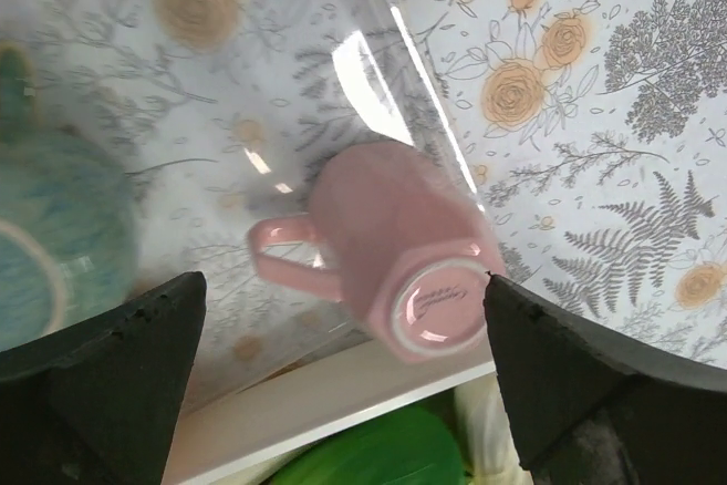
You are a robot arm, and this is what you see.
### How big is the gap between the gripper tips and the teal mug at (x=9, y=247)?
Roughly 13cm

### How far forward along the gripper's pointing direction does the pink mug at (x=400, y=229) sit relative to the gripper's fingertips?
Roughly 4cm

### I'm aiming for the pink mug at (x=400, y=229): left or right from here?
Right

